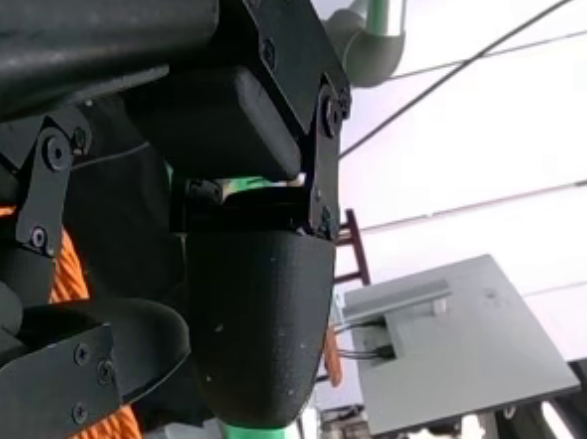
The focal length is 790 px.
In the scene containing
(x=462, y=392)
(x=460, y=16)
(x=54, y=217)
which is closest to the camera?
(x=54, y=217)

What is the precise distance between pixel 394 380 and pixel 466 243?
78.2 cm

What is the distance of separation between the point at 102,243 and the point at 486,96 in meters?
1.348

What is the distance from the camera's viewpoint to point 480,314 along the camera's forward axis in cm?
151.5

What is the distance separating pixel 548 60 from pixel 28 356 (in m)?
2.042

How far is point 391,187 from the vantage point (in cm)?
204.2

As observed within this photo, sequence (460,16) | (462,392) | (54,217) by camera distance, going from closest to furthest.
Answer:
(54,217) → (462,392) → (460,16)

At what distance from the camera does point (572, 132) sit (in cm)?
202.1

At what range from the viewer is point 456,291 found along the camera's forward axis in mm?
1605

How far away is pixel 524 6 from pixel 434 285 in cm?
79.6

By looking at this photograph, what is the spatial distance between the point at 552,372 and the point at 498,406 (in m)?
0.120

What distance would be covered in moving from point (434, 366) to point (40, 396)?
52.81 inches

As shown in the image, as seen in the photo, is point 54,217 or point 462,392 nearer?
point 54,217

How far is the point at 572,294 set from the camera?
2.267 metres

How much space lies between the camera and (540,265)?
2.177 meters

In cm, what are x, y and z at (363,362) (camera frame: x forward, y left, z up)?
(147.5, -13.0, -27.3)

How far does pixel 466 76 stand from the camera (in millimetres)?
2000

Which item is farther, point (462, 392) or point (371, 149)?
point (371, 149)

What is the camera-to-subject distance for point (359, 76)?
1517mm

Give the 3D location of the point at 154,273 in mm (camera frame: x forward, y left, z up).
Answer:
(930, 169, -65)

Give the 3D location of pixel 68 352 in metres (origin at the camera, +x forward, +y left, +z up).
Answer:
(0.124, 0.037, -0.022)

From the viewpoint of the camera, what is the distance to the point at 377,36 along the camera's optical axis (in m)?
1.470
